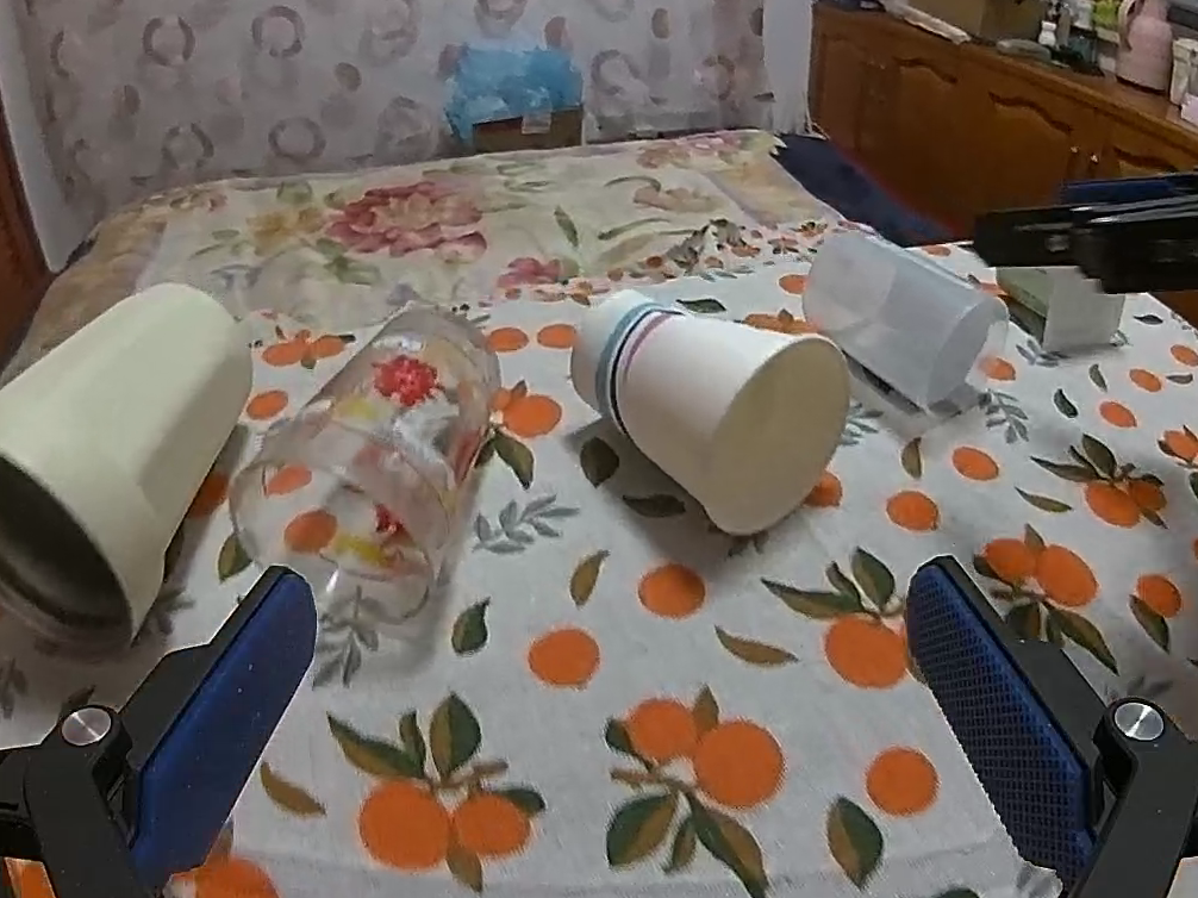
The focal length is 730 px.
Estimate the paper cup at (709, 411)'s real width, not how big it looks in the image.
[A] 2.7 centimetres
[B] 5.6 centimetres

[B] 5.6 centimetres

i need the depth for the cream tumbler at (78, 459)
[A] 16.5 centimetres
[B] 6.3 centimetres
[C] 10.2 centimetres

[A] 16.5 centimetres

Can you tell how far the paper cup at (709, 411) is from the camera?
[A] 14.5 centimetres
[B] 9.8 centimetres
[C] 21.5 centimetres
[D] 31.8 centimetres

[C] 21.5 centimetres

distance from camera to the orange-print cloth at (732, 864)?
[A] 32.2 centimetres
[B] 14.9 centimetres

[B] 14.9 centimetres

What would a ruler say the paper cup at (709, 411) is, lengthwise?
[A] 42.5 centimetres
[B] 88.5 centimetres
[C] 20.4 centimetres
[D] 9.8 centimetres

[D] 9.8 centimetres

